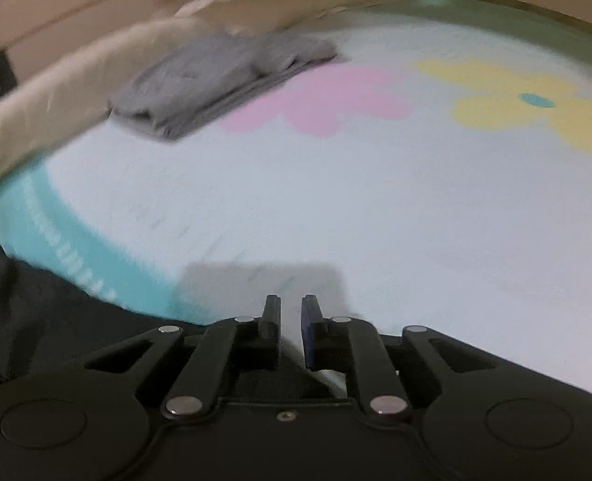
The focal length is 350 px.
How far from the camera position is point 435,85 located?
0.385 metres

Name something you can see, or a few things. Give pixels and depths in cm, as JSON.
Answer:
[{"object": "pants", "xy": [29, 305], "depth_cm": 17.9}]

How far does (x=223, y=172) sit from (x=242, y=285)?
5.17 inches

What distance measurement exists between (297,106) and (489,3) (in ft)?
2.684

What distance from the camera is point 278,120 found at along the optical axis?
0.363 metres

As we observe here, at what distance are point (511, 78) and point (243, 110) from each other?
38.8 centimetres

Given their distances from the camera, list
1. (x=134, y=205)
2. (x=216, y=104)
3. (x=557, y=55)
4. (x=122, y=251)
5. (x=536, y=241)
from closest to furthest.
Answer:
(x=536, y=241) → (x=122, y=251) → (x=134, y=205) → (x=216, y=104) → (x=557, y=55)

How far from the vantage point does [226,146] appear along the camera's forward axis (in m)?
0.341

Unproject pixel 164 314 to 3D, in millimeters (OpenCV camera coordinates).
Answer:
(-83, 47, 206)

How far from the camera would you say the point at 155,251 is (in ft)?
0.809

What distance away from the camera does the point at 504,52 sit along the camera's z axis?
47.2cm

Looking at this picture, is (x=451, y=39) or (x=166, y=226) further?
(x=451, y=39)

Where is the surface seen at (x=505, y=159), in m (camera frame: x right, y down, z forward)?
(0.192, -0.072, 0.270)

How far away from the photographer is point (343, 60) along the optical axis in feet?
1.552

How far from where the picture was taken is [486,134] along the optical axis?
0.983 ft

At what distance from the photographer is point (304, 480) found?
0.042 meters

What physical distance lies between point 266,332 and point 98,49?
0.592 meters
